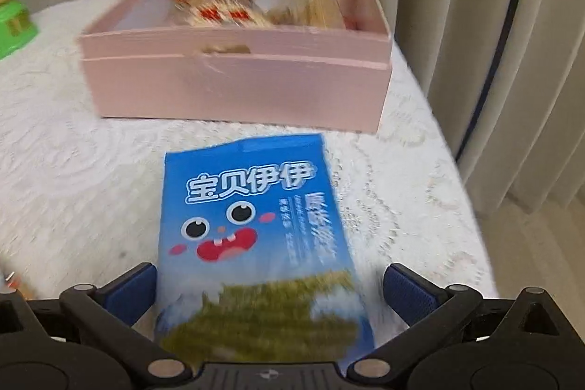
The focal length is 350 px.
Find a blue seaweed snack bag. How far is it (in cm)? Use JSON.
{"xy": [242, 288], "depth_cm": 14.2}
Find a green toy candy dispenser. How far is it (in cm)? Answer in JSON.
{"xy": [5, 28], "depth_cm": 33.5}
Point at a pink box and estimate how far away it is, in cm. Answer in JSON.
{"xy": [302, 77], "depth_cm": 21.5}
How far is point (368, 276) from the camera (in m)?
0.17
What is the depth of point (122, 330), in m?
0.07
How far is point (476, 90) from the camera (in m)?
0.55
